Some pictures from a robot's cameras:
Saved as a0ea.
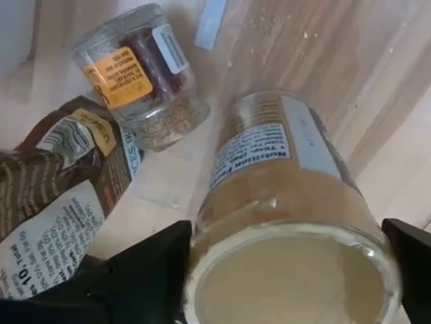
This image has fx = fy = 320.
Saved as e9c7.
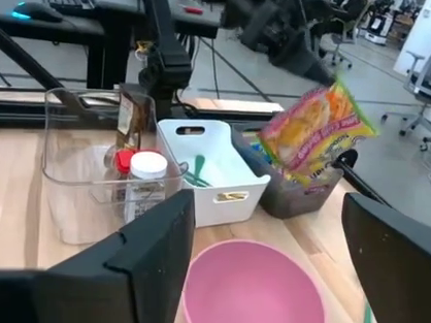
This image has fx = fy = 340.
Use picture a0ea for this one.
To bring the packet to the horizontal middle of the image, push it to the right.
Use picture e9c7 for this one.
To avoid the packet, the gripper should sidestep left.
